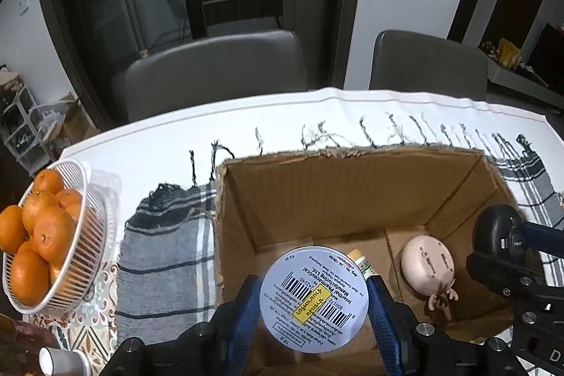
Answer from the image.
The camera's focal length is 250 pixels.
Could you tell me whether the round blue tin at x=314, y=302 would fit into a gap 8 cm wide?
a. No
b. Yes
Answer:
b.
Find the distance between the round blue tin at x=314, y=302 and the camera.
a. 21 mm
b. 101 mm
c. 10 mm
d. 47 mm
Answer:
b.
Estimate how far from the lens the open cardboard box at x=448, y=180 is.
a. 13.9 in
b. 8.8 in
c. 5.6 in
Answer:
b.
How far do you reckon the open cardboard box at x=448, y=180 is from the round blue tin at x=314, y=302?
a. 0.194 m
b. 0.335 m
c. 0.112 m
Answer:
a.
